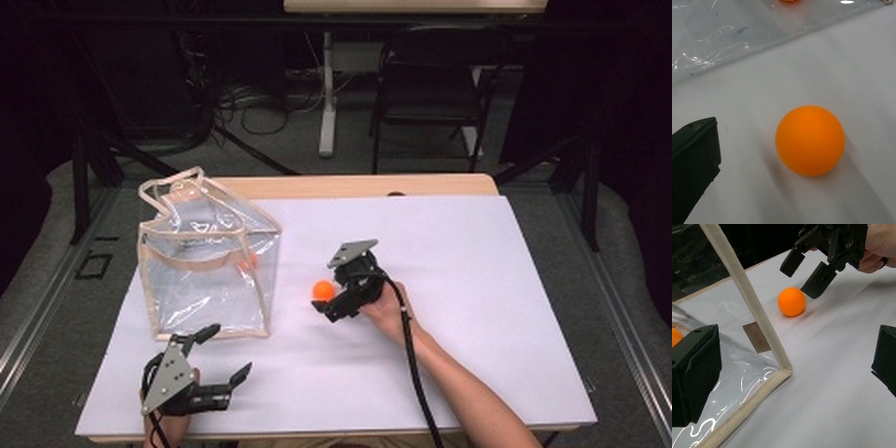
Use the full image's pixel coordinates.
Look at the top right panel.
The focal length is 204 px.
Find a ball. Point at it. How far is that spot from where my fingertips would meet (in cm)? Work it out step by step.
Where the fingertips would meet: pixel (816, 123), depth: about 11.2 cm
Ball: pixel (810, 139), depth: about 10.2 cm
Forward = object depth - fingertip depth = 10.2 - 11.2 = -1.0 cm
Right of the fingertips: about -0.4 cm
Down from the fingertips: about 0.7 cm
Straight-line distance = sqrt(forward^2 + right^2 + down^2) = sqrt((-1.0)^2 + (-0.4)^2 + 0.7^2) = 1.3 cm
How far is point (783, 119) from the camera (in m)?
0.116
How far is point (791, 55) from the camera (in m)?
0.177
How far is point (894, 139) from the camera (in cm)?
13.9
